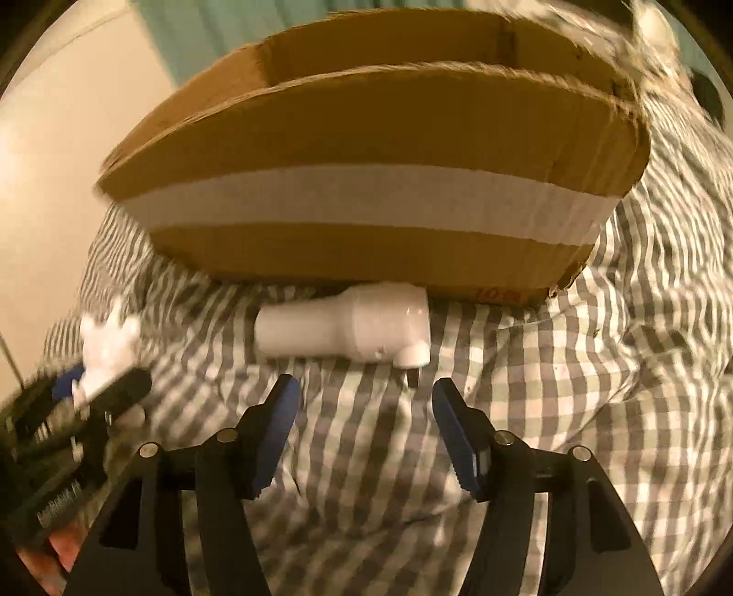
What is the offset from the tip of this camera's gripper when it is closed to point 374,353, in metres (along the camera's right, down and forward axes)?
(0.003, -0.013, 0.016)

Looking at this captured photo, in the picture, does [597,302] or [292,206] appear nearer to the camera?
[292,206]

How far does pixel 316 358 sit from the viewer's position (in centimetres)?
18.6

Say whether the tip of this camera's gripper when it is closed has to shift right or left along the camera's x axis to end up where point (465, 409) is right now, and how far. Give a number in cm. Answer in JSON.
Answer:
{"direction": "right", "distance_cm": 3.4}

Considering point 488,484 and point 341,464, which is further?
point 341,464

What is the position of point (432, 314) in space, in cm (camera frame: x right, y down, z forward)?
(4.3, 0.4, 17.8)

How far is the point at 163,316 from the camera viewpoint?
9.21 inches

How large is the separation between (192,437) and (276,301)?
130 mm

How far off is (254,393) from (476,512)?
0.162 meters

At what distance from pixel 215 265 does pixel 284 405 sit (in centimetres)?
15.9

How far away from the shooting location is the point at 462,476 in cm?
7.2

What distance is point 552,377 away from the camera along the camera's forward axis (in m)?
0.136

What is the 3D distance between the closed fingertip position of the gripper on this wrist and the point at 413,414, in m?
0.041

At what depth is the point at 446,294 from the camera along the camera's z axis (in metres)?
0.172

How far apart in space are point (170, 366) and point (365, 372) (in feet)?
0.573

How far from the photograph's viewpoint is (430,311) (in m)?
0.179

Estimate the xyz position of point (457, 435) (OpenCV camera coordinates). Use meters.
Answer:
(0.030, 0.042, 0.083)

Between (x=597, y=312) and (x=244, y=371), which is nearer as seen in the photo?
(x=597, y=312)

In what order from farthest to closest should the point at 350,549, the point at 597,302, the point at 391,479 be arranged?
1. the point at 597,302
2. the point at 391,479
3. the point at 350,549

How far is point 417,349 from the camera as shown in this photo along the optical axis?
13.9cm

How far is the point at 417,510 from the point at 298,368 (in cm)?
11.9

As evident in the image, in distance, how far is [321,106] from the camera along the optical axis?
7.2 centimetres

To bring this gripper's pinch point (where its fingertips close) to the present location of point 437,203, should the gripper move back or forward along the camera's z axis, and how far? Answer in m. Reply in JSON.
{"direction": "back", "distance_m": 0.024}

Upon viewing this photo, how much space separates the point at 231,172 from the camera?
10.6cm

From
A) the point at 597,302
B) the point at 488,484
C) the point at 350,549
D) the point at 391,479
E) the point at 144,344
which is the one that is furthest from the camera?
the point at 144,344

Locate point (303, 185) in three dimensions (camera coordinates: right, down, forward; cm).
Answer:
(-2.6, -5.1, 11.0)

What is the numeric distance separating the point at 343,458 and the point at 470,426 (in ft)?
0.326
